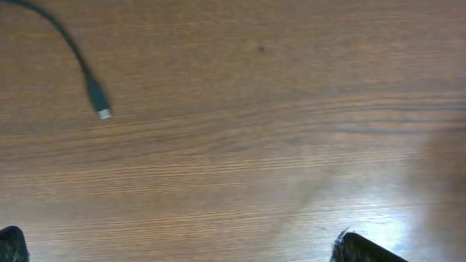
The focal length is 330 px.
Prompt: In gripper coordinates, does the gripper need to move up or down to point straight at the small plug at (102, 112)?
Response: down

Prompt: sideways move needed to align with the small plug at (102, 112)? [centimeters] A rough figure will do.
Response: left 8

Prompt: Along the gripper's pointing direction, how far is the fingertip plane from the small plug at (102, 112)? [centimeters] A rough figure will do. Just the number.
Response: 19

